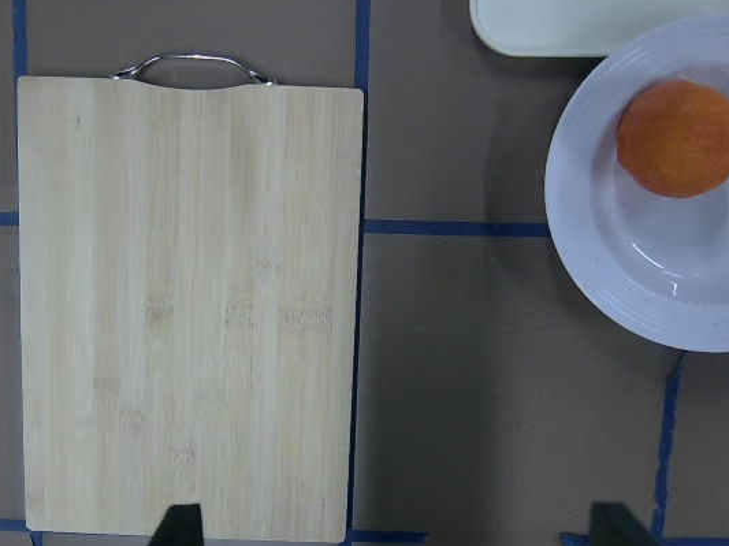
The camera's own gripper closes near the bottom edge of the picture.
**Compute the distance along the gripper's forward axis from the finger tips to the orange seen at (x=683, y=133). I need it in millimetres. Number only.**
257

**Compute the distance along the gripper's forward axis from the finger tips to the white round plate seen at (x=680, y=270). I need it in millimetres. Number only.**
298

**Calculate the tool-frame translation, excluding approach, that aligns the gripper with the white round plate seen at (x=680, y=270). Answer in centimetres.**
23.0 to the right, 4.2 up

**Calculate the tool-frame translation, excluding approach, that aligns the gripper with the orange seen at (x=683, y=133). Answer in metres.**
0.205 to the right, 0.133 up

